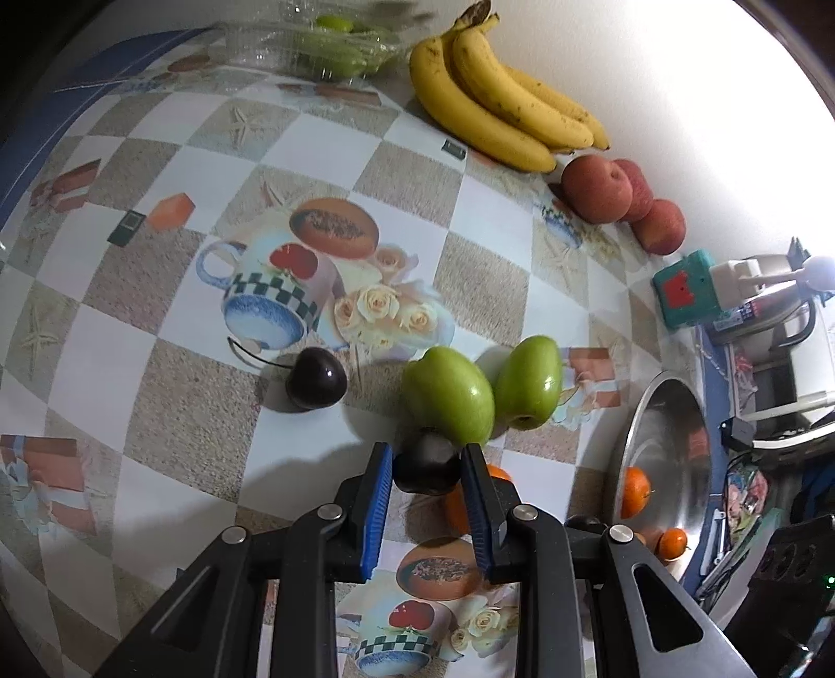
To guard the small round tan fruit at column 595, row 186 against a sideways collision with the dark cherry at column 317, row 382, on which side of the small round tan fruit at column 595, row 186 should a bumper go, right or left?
left
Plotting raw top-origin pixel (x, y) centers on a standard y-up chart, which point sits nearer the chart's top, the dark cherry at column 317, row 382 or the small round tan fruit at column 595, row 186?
the dark cherry
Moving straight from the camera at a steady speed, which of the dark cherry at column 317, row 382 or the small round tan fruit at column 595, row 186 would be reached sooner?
the dark cherry
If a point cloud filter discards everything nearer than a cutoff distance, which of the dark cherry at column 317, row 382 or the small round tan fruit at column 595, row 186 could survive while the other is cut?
the small round tan fruit
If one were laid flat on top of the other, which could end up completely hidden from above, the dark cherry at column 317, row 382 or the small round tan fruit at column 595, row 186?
the dark cherry
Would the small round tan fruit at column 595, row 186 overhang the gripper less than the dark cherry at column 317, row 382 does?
no
